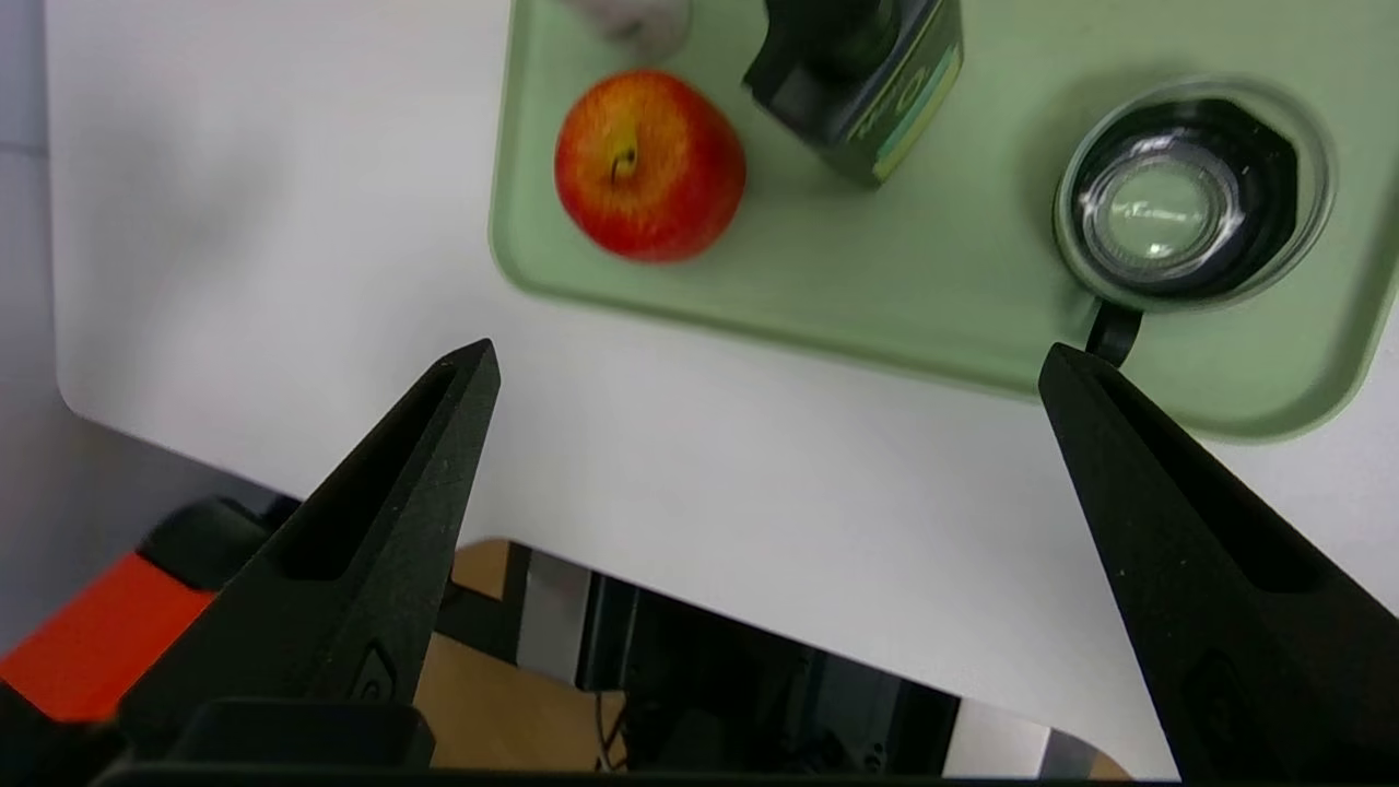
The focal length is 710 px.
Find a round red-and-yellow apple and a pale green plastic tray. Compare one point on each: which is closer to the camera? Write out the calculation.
Round red-and-yellow apple: pixel (648, 156), depth ≈ 28.2 cm
Pale green plastic tray: pixel (905, 277), depth ≈ 31.3 cm
Compare the depths: 28.2 < 31.3
Closer to the camera: round red-and-yellow apple
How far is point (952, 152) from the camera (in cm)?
30.1
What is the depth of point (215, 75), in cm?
46.1
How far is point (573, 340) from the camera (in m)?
0.378
